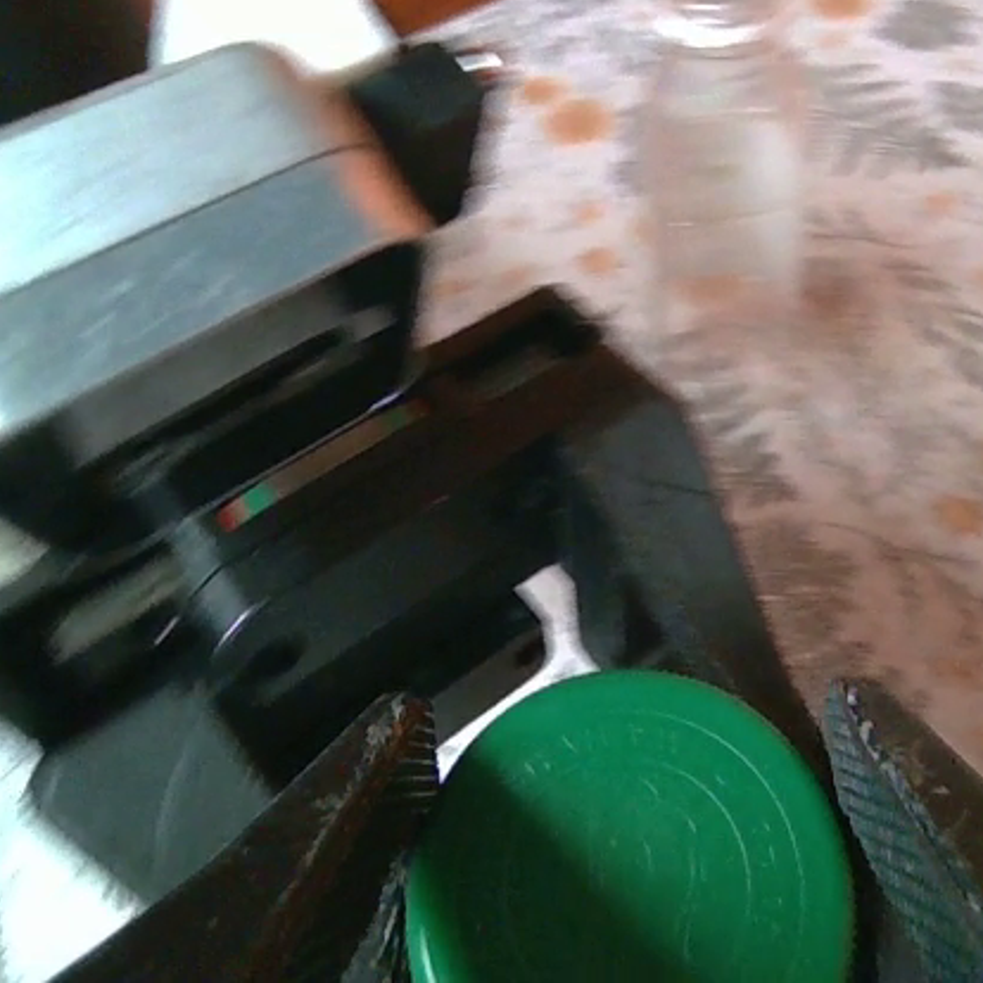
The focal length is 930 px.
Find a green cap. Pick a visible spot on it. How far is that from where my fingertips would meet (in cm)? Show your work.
Where the fingertips would meet: pixel (623, 731), depth ≈ 9.6 cm
Green cap: pixel (623, 841), depth ≈ 8.3 cm
Ahead = object depth - fingertip depth = 8.3 - 9.6 = -1.3 cm
Right of the fingertips ≈ 0.0 cm
Down from the fingertips ≈ 0.6 cm
Total distance = √(ahead² + right² + down²) = √((-1.3)² + 0.0² + 0.6²) = 1.4 cm
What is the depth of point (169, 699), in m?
0.106
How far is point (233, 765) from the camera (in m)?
0.104
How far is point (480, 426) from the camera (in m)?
0.133
